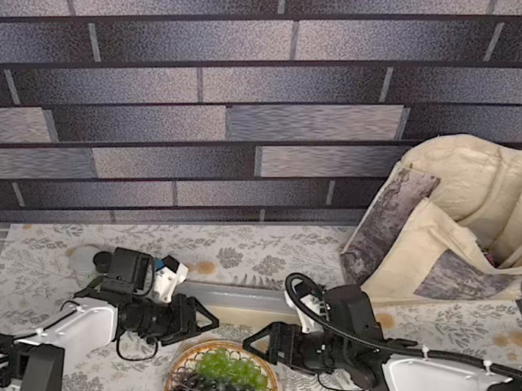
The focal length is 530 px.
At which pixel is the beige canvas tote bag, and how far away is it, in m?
(459, 219), 1.091 m
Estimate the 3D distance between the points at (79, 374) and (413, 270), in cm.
65.1
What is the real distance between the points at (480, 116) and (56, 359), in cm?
96.1
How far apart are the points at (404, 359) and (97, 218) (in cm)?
82.8
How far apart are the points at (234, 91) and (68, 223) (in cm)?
50.5
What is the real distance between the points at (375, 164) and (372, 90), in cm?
17.8
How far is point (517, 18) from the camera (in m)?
0.914
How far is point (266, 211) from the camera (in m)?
1.251
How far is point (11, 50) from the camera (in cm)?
94.7
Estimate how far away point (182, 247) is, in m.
1.194
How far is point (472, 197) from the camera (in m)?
1.042
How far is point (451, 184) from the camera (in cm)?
105.1
